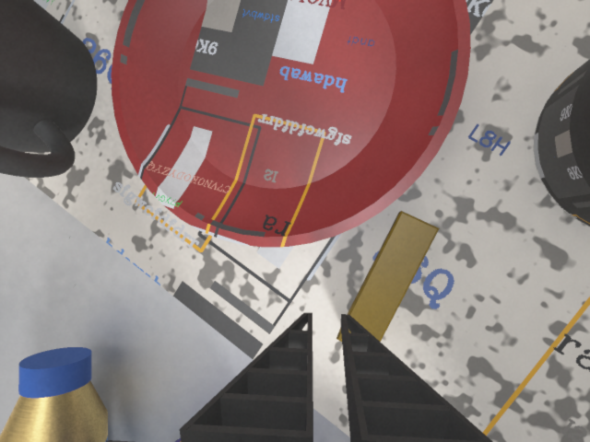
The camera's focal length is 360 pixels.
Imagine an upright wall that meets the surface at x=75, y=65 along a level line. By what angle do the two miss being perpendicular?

83°

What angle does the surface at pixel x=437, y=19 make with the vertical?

55°

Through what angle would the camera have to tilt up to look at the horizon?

77°

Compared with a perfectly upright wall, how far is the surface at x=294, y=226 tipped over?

52°

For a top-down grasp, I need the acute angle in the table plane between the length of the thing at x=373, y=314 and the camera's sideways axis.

64°

